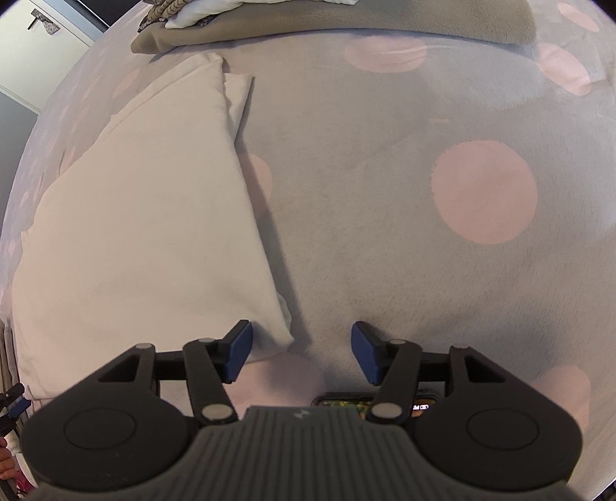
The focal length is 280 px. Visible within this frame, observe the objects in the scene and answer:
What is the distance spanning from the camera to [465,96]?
166 mm

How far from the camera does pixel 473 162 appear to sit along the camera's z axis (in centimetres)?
15.5

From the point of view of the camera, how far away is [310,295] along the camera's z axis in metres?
0.174

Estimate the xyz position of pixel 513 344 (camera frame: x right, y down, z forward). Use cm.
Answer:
(11.8, 4.8, 12.6)

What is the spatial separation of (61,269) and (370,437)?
0.408m

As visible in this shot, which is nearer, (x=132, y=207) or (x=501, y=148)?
(x=501, y=148)

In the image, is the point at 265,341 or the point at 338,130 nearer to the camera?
the point at 265,341

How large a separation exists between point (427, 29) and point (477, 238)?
0.201 m

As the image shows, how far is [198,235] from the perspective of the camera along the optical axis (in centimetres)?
20.6

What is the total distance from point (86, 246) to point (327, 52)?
334 millimetres

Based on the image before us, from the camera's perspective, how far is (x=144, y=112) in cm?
28.6

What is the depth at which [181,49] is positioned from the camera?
33.5cm

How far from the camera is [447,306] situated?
0.475ft

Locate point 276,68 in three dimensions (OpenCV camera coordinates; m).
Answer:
(-0.027, -0.186, 0.238)

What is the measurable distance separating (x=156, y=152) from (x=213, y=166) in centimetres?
9.1

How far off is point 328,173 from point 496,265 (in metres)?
0.122

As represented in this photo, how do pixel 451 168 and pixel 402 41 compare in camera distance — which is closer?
pixel 451 168

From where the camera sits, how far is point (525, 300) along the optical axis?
0.128m

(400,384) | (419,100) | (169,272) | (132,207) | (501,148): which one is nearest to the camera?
(400,384)

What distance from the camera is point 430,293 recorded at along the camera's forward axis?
0.150 metres

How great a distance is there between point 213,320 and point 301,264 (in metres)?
0.070

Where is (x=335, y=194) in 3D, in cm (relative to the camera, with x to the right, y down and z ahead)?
(2.1, -4.2, 18.3)

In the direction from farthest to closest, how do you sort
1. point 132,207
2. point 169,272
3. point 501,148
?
point 132,207, point 169,272, point 501,148
